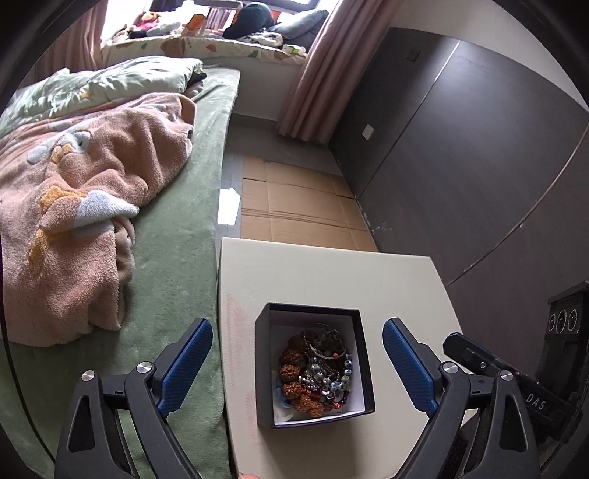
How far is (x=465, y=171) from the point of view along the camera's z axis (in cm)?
63.1

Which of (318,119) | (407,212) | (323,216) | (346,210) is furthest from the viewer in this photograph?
(318,119)

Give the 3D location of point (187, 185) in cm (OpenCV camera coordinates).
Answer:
(-18.0, -11.7, 33.2)

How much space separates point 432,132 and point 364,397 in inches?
40.93

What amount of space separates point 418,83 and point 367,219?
0.829 meters

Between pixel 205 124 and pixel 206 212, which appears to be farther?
pixel 205 124

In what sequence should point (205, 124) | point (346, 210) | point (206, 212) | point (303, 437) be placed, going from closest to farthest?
point (303, 437), point (206, 212), point (205, 124), point (346, 210)

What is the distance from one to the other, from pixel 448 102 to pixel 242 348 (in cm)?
112.6

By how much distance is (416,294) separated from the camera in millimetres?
368

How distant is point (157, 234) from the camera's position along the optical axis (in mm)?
258

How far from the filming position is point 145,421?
0.042 m

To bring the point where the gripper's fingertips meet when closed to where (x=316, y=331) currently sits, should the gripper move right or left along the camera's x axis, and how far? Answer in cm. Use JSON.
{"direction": "right", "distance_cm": 2.2}

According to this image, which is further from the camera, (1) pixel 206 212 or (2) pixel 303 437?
(1) pixel 206 212

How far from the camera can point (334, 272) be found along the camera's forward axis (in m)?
0.331

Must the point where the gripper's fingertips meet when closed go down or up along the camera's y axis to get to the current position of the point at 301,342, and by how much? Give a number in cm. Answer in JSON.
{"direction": "down", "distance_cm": 5.1}

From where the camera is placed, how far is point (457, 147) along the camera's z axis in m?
0.652

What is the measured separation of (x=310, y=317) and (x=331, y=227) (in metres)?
0.894

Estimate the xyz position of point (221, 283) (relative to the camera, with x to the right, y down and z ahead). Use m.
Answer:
(-0.088, 0.032, 0.258)

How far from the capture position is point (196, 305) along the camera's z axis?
0.233 m

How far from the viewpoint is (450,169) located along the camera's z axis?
699 millimetres

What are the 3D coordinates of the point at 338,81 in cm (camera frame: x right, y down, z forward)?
(27.8, -115.3, 114.7)

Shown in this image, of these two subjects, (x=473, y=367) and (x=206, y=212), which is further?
(x=206, y=212)

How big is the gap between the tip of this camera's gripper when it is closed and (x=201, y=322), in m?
0.055

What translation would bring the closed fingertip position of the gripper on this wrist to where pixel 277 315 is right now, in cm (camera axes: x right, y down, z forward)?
(-1.9, 2.3, 8.6)

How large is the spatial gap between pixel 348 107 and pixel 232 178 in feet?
3.464

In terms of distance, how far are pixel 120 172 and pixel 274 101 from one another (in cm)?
146.9

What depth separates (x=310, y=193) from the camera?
3.935 ft
